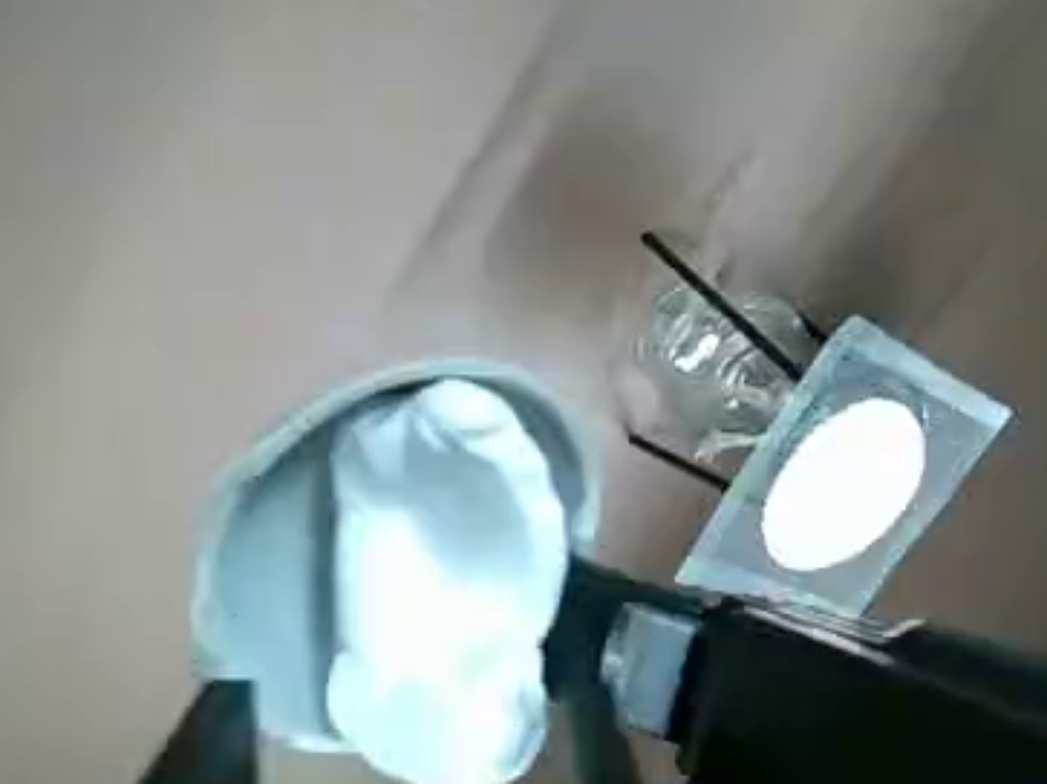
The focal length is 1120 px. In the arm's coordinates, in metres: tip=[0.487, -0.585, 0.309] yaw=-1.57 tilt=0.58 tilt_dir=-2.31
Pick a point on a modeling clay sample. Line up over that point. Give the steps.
Modeling clay sample: pixel (442, 580)
Where the gripper would land: (333, 595)
Gap right in the image: about 0.015 m
Gap up in the image: about 0.006 m
Image right, in the arm's axes = (cos(yaw), sin(yaw)) = (cos(-1.57), sin(-1.57)) = (0.001, -1.000)
Image up, in the arm's axes = (-sin(yaw), cos(yaw)) = (1.000, 0.001)
Move = gap right * image right + gap up * image up = 0.015 * (0.001, -1.000) + 0.006 * (1.000, 0.001) = (0.006, -0.015) m
Target = tip + move = (0.487, -0.585) + (0.006, -0.015) = (0.493, -0.600) m
Distance to move = sqrt(0.006^2 + (-0.015)^2) = 0.016 m
Lined up before the move (within 0.02 m)? 0.016 < 0.02, so yes
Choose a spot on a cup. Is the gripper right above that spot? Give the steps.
Cup: pixel (252, 505)
Where the gripper would land: (333, 595)
Gap right in the image: about -0.008 m
Gap up in the image: about 0.010 m
Image right, in the arm's axes = (cos(yaw), sin(yaw)) = (cos(-1.57), sin(-1.57)) = (0.001, -1.000)
Image up, in the arm's axes = (-sin(yaw), cos(yaw)) = (1.000, 0.001)
Move = gap right * image right + gap up * image up = -0.008 * (0.001, -1.000) + 0.010 * (1.000, 0.001) = (0.010, 0.008) m
Target = tip + move = (0.487, -0.585) + (0.010, 0.008) = (0.497, -0.577) m
Distance to move = sqrt(0.010^2 + 0.008^2) = 0.013 m
Lined up (within 0.02 m)? 0.013 < 0.02, so yes
